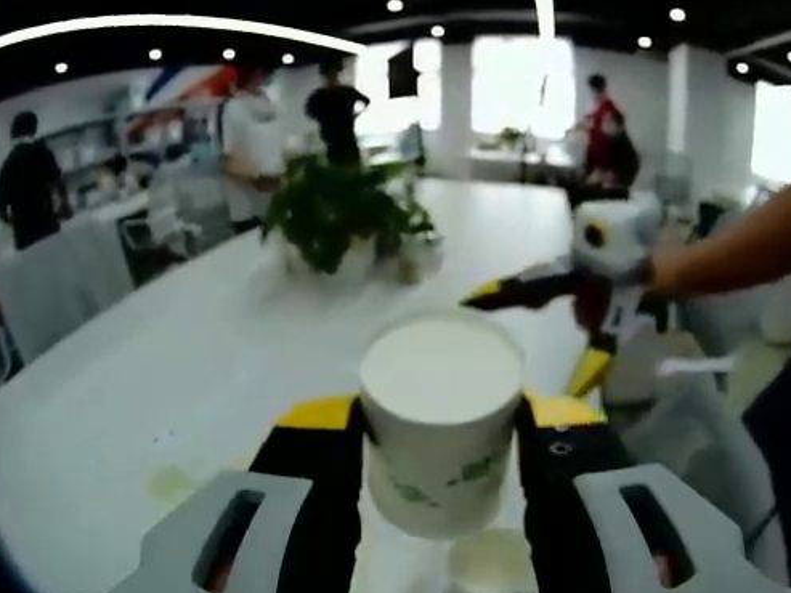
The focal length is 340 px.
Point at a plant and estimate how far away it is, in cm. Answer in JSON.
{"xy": [326, 209], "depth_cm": 66.6}
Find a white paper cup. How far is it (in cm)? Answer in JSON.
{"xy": [440, 377], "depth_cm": 9.5}
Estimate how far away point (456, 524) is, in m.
0.101
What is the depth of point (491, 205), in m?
1.482
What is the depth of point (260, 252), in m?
1.007
